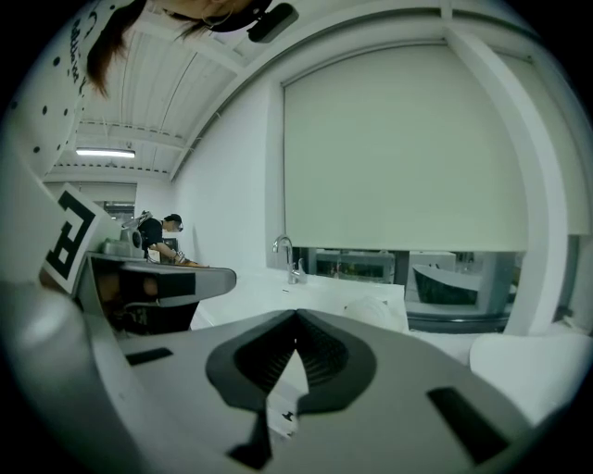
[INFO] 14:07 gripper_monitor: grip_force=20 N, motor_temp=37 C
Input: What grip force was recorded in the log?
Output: The log recorded a grip force of 20 N.
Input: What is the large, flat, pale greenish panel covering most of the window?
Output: It is a roller blind.
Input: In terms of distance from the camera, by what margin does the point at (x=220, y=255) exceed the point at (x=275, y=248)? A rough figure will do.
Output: 0.69 m
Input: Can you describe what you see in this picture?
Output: A wide fisheye view past my black gripper fingers shows a bright white room with a sink and faucet, a large window with its pale blind mostly lowered, and a person in dark clothes and a cap bending over a surface in the background.
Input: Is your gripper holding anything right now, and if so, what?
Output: Nothing that I can see.
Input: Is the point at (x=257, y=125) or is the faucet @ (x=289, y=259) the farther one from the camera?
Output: The point at (x=257, y=125)
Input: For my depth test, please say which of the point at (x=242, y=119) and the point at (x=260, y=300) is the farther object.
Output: The point at (x=242, y=119)
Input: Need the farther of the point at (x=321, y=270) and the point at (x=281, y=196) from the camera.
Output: The point at (x=321, y=270)
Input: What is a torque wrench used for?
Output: A torque wrench is used to tighten bolts or nuts to a specific torque.
